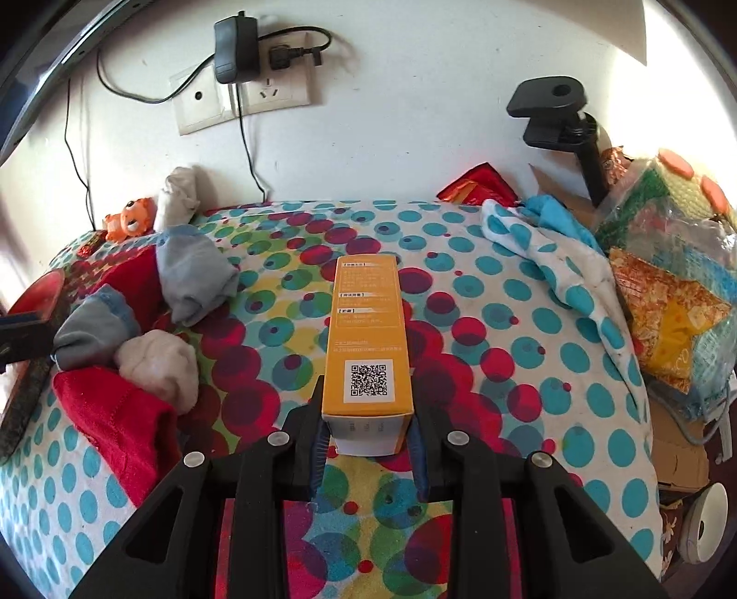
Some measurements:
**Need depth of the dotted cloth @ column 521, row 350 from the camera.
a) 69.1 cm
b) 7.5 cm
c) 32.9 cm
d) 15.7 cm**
d

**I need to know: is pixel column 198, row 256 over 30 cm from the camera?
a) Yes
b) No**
b

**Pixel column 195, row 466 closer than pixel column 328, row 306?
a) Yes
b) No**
a

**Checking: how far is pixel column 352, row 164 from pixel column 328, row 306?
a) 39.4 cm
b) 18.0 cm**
b

